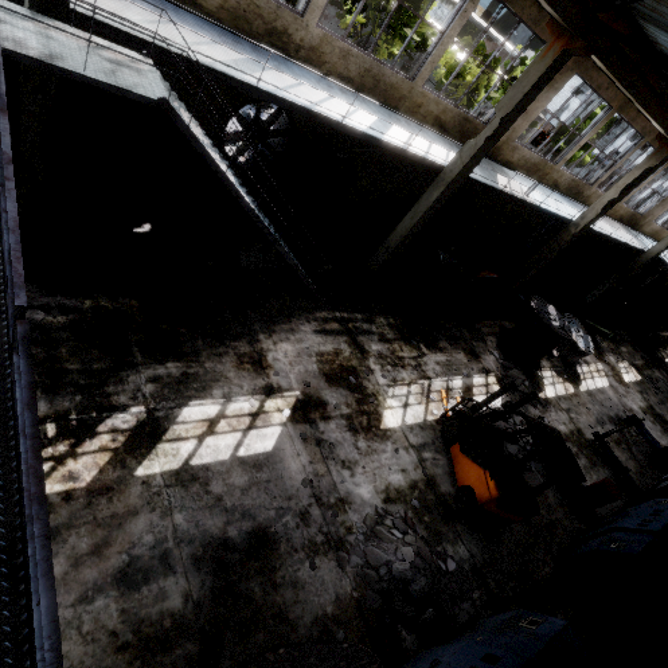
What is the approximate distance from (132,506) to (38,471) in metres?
5.16

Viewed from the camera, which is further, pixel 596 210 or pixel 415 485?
pixel 596 210

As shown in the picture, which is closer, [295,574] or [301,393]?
[295,574]

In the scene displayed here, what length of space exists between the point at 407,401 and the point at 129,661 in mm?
8279

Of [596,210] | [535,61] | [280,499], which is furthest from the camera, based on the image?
[596,210]

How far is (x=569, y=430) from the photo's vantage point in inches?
620

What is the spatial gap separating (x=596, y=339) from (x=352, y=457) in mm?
19646

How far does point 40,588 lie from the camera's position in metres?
1.51

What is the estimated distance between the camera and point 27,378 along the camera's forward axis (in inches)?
77.1

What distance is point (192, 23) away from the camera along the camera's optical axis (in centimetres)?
873

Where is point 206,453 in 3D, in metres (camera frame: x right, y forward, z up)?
(-2.29, 7.38, -2.13)

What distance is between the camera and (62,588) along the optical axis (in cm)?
510

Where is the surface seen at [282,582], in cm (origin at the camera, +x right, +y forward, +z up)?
(-85, 673, -400)

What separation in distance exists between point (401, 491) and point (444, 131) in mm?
11901

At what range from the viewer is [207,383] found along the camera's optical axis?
8335 mm

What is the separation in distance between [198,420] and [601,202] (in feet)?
58.3

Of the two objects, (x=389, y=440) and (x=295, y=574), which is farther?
(x=389, y=440)

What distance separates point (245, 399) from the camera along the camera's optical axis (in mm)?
8604

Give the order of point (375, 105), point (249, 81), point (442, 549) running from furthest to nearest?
1. point (375, 105)
2. point (442, 549)
3. point (249, 81)

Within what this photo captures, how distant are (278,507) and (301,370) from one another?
11.2 feet

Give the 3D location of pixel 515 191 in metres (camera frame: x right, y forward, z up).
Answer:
(6.04, 15.29, 4.78)

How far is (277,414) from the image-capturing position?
884cm

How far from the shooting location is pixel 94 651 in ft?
16.1
